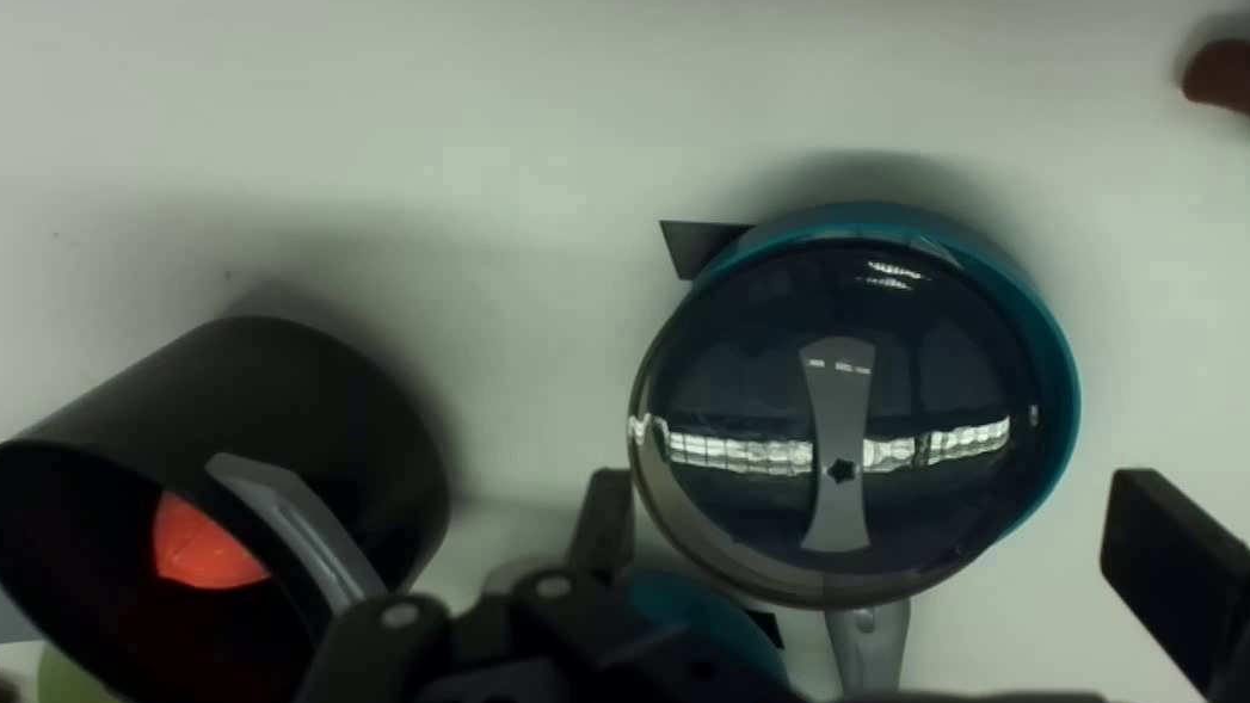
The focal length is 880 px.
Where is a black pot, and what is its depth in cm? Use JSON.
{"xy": [253, 389], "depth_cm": 24.2}
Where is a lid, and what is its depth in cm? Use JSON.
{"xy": [842, 452], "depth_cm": 22.2}
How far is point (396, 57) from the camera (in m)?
0.232
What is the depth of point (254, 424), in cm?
23.1
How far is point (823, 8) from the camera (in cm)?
20.6
